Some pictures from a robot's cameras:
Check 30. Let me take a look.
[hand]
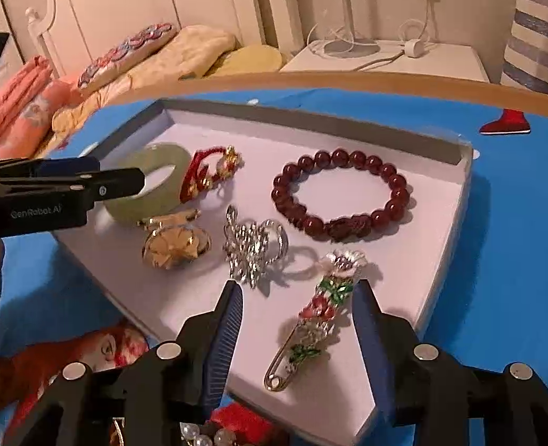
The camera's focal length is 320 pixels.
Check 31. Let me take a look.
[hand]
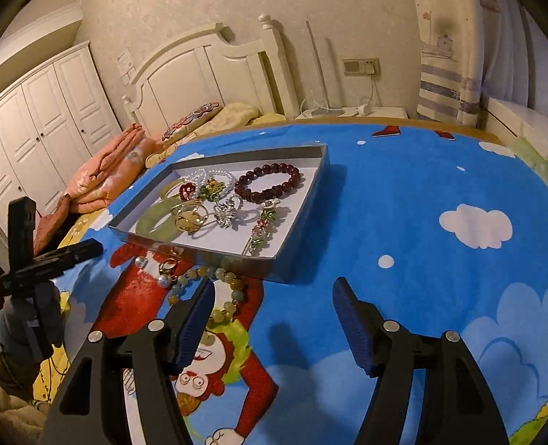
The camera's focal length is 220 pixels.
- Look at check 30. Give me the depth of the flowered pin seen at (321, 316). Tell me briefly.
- Estimated at 14 cm.
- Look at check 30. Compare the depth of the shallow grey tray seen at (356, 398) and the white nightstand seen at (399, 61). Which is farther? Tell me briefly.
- The white nightstand lies farther out.
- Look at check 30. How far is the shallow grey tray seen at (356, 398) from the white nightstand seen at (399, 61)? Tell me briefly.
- Looks like 78 cm.
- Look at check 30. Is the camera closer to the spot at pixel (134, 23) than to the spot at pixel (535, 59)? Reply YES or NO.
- NO
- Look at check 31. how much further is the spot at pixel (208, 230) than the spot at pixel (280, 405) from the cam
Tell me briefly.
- Just about 14 cm.
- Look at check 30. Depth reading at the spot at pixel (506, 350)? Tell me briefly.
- About 11 cm.
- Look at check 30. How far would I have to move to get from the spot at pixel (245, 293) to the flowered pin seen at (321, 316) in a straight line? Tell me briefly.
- Best guess: 4 cm.
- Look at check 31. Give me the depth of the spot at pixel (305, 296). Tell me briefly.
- It's 15 cm away.
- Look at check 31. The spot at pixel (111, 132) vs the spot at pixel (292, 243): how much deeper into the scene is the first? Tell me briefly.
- Something like 158 cm.
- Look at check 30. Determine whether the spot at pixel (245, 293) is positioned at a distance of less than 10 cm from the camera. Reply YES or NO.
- NO
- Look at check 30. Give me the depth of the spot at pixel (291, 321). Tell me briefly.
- Its depth is about 15 cm.
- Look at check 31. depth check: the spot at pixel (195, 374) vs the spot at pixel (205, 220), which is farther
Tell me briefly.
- The spot at pixel (205, 220), it's more distant.
